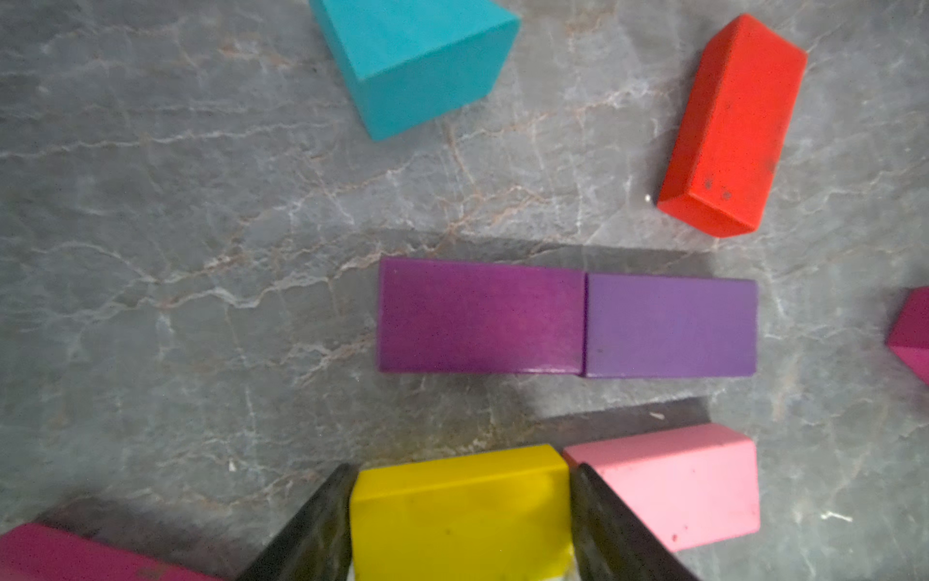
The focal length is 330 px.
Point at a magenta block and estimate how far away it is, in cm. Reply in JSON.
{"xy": [469, 317], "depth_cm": 8.9}
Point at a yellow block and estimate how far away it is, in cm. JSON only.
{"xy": [469, 517], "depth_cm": 8.6}
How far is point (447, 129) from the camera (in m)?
0.102
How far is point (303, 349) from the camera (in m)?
0.095
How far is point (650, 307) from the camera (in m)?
0.098
